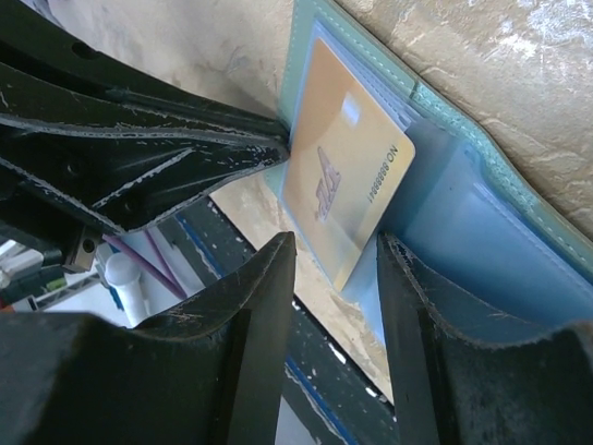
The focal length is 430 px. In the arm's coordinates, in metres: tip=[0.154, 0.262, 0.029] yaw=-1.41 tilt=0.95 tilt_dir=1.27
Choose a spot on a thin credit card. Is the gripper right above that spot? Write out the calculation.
Thin credit card: pixel (352, 155)
Going straight down, the gripper lands at: (353, 232)
Gap right in the image ≈ 0.000 m
Gap up in the image ≈ 0.029 m
Image right, in the arm's axes = (cos(yaw), sin(yaw)) = (cos(-1.41), sin(-1.41)) = (0.160, -0.987)
Image up, in the arm's axes = (-sin(yaw), cos(yaw)) = (0.987, 0.160)
Move = gap right × image right + gap up × image up = 0.000 × (0.160, -0.987) + 0.029 × (0.987, 0.160) = (0.029, 0.005) m
Goal = tip + move = (0.154, 0.262) + (0.029, 0.005) = (0.183, 0.267) m
Length of the move = √(0.029² + 0.005²) = 0.029 m
Lined up (within 0.02 m)? 0.029 ≥ 0.02, so no
